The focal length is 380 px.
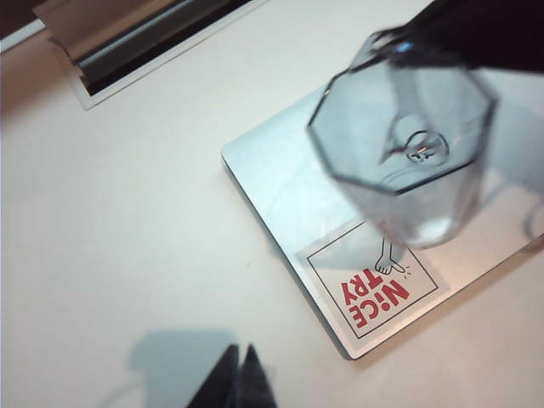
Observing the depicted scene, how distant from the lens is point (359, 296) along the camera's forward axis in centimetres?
31.6

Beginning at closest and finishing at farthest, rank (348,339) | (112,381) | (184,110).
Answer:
(348,339), (112,381), (184,110)

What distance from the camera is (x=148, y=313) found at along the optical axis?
35.4 cm

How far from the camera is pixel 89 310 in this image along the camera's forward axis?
362 millimetres

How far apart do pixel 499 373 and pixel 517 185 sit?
15.4cm

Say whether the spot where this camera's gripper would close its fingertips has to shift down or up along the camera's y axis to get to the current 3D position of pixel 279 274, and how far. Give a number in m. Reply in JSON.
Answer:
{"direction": "down", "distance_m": 0.026}

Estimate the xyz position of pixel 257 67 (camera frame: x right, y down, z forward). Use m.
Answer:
(-0.025, -0.155, 0.435)

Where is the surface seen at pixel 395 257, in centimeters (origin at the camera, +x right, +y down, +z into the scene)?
(9.7, 4.4, 32.3)

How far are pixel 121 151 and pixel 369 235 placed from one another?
276 millimetres

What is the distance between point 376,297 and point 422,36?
0.198 meters

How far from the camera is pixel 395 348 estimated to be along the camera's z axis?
31.8 centimetres

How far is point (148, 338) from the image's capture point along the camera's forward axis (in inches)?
13.62

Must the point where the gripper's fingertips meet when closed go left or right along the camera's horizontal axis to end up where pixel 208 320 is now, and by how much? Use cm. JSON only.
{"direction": "left", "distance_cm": 5.4}

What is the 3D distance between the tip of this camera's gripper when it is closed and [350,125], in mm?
128

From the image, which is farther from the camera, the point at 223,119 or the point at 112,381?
the point at 223,119

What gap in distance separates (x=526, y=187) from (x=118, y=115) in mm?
415

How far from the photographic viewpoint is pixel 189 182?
39.5cm

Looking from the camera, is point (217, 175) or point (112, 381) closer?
point (112, 381)

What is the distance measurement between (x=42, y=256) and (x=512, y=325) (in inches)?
17.09

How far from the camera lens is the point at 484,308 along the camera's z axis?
319 millimetres

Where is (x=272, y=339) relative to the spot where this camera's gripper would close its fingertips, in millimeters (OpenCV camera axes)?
(3, 78, 237)

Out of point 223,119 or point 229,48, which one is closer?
point 223,119

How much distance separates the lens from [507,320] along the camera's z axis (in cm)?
31.4

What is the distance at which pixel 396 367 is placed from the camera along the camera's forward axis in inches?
12.30

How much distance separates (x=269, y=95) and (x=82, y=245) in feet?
0.806

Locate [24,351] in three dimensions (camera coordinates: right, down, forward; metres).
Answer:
(-0.235, 0.135, 0.356)

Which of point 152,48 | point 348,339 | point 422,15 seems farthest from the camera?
point 152,48
